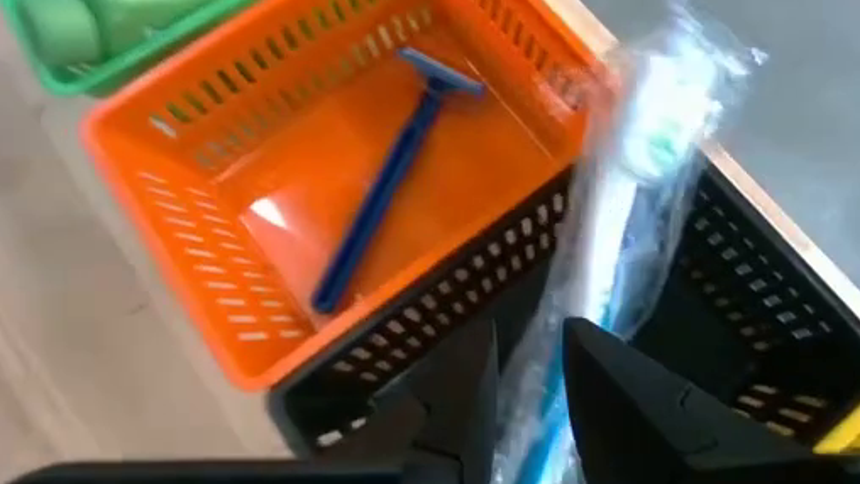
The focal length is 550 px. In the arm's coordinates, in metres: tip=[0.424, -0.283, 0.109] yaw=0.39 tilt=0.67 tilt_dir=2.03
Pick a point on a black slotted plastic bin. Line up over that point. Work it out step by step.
Black slotted plastic bin: at (728, 320)
Going straight down, the gripper lands at: (532, 358)
Gap right in the image: about 0.076 m
Gap up in the image: about 0.020 m
Image right, in the arm's axes = (cos(yaw), sin(yaw)) = (cos(0.39), sin(0.39)) = (0.925, 0.380)
Image up, in the arm's axes = (-sin(yaw), cos(yaw)) = (-0.380, 0.925)
Move = gap right * image right + gap up * image up = 0.076 * (0.925, 0.380) + 0.020 * (-0.380, 0.925) = (0.063, 0.047) m
Target = tip + move = (0.424, -0.283) + (0.063, 0.047) = (0.487, -0.236) m
Distance to move = sqrt(0.063^2 + 0.047^2) = 0.079 m
Lined up before moving (within 0.02 m)? 0.079 >= 0.02, so no
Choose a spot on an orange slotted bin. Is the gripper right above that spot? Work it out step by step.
Orange slotted bin: at (256, 161)
Going straight down, the gripper lands at: (532, 358)
Gap right in the image: about -0.115 m
Gap up in the image: about 0.088 m
Image right, in the arm's axes = (cos(yaw), sin(yaw)) = (cos(0.39), sin(0.39)) = (0.925, 0.380)
Image up, in the arm's axes = (-sin(yaw), cos(yaw)) = (-0.380, 0.925)
Move = gap right * image right + gap up * image up = -0.115 * (0.925, 0.380) + 0.088 * (-0.380, 0.925) = (-0.140, 0.038) m
Target = tip + move = (0.424, -0.283) + (-0.140, 0.038) = (0.284, -0.245) m
Distance to move = sqrt((-0.140)^2 + 0.038^2) = 0.145 m
Lined up (within 0.02 m)? 0.145 >= 0.02, so no
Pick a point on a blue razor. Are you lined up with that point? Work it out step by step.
Blue razor: at (381, 185)
Going straight down, the gripper lands at: (532, 358)
Gap right in the image: about -0.059 m
Gap up in the image: about 0.075 m
Image right, in the arm's axes = (cos(yaw), sin(yaw)) = (cos(0.39), sin(0.39)) = (0.925, 0.380)
Image up, in the arm's axes = (-sin(yaw), cos(yaw)) = (-0.380, 0.925)
Move = gap right * image right + gap up * image up = -0.059 * (0.925, 0.380) + 0.075 * (-0.380, 0.925) = (-0.083, 0.047) m
Target = tip + move = (0.424, -0.283) + (-0.083, 0.047) = (0.341, -0.236) m
Distance to move = sqrt((-0.083)^2 + 0.047^2) = 0.095 m
Lined up (within 0.02 m)? 0.095 >= 0.02, so no
